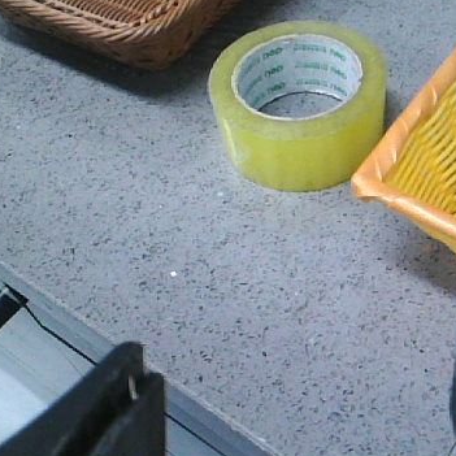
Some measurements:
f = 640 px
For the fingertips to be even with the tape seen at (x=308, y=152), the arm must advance 26.4 centimeters.
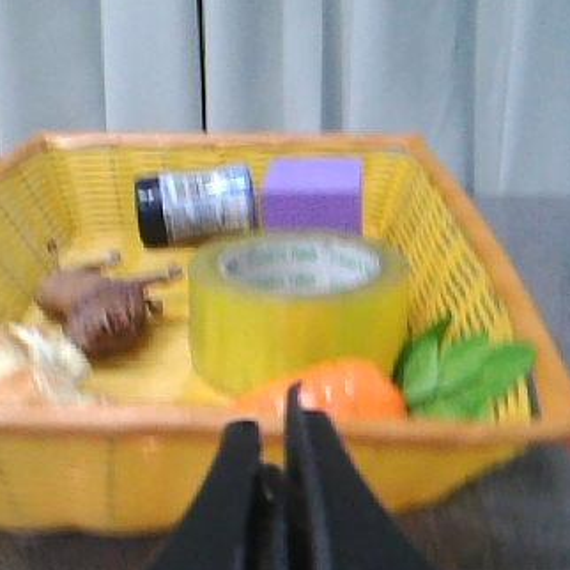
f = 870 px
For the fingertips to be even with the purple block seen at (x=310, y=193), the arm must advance 40.0 centimeters.
